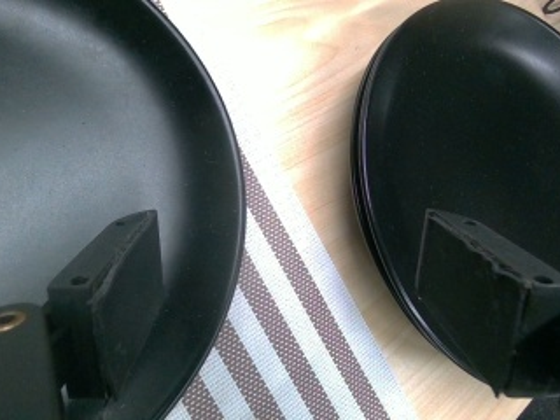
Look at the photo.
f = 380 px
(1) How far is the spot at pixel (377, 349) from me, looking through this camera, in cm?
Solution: 20 cm
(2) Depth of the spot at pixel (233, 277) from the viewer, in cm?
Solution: 14 cm
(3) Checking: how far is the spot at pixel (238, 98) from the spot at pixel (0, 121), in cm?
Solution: 10 cm
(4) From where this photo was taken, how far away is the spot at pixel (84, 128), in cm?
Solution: 15 cm
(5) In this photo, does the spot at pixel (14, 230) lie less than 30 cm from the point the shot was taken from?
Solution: Yep
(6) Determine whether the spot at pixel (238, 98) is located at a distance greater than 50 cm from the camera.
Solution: Nope
